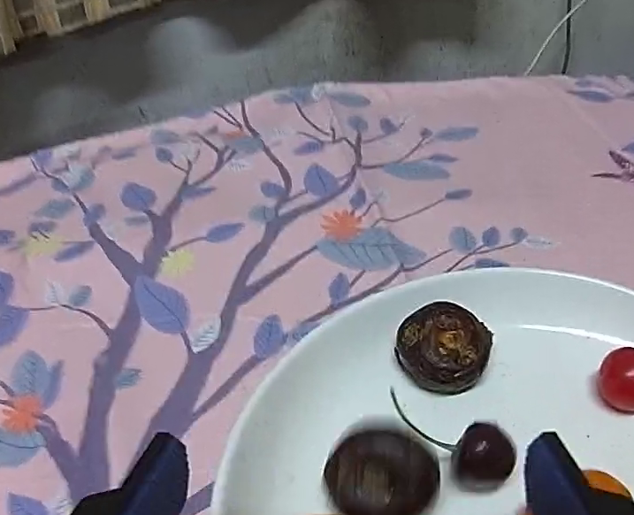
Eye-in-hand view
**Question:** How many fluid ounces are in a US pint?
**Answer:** 16 fluid ounces

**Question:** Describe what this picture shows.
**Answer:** A gripper's dark fingertips are at the bottom edge, over a plate of small fruits and brown round items on a cloth printed with trees.

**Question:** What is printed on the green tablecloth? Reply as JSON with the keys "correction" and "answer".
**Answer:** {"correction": "The tablecloth is pink, not green.", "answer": "Trees with bluish-purple leaves and a few orange and yellow flowers"}

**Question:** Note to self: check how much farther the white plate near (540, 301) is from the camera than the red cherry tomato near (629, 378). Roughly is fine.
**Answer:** About 50 mm

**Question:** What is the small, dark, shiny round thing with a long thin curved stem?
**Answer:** It is a cherry.

